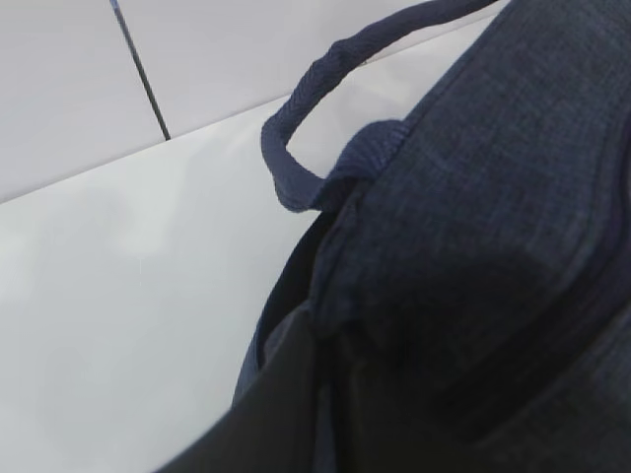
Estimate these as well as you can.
Question: distance camera the point at (235, 268)
A. 4.0 in
B. 10.9 in
C. 6.6 in
D. 2.4 in
Answer: B.

Question: Looking at this photo, what's the depth of the point at (122, 206)?
A. 12.2 in
B. 7.3 in
C. 20.4 in
D. 4.3 in
Answer: A.

Question: Estimate depth: the point at (151, 79).
A. 13.1 in
B. 27.0 in
C. 114.5 in
D. 55.6 in
Answer: A.

